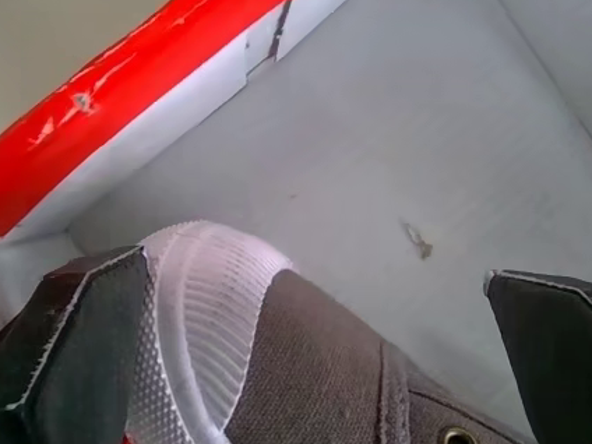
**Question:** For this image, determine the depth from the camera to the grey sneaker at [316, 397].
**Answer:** roughly 9.8 centimetres

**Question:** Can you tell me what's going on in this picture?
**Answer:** A canvas shoe with a ribbed, pale toe cap sits on a plain grey surface, between two dark gripper fingers. A shiny red and white strip crosses the upper left, and a small bit of debris lies on the surface.

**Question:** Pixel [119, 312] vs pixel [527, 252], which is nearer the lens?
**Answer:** pixel [119, 312]

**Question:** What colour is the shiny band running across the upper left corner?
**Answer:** The shiny band is bright red.

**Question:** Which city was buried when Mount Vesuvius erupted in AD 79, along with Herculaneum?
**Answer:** Pompeii was buried along with Herculaneum.

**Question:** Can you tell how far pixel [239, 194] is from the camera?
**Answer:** roughly 15.7 centimetres

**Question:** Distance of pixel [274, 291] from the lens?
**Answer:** roughly 11.1 centimetres

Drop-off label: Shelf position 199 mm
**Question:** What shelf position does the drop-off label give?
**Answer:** The label gives a shelf position of 199 mm.

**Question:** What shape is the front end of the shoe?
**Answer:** Rounded, like a dome

